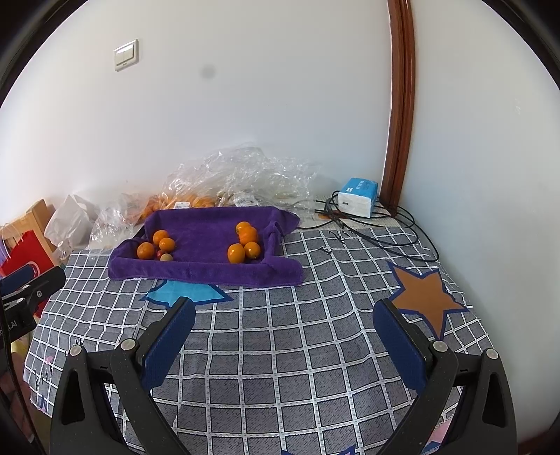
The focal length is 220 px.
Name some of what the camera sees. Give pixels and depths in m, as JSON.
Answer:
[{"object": "tray", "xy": [207, 271], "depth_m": 0.346}, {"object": "blue-white box", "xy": [359, 196], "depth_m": 0.512}]

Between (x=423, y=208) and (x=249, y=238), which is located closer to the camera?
(x=249, y=238)

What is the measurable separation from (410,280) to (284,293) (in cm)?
23.4

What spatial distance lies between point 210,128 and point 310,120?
28.2 cm

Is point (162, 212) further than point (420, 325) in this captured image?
Yes

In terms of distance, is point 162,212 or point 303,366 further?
point 162,212

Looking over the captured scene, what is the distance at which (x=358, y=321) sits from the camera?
0.272m

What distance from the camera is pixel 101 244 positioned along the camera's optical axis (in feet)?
1.362

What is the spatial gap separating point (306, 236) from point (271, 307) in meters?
0.192

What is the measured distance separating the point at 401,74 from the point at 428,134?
201 mm

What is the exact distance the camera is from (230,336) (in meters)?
0.271

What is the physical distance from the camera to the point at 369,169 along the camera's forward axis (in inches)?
25.17

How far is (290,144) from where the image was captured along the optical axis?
579 mm

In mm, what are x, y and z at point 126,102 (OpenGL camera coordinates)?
(-478, 407, -418)

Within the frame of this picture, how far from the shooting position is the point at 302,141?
0.575 meters

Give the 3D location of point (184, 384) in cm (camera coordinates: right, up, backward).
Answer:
(-12.7, -18.5, -20.5)

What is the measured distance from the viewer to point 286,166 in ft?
1.725

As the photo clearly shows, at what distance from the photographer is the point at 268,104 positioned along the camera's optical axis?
506 millimetres
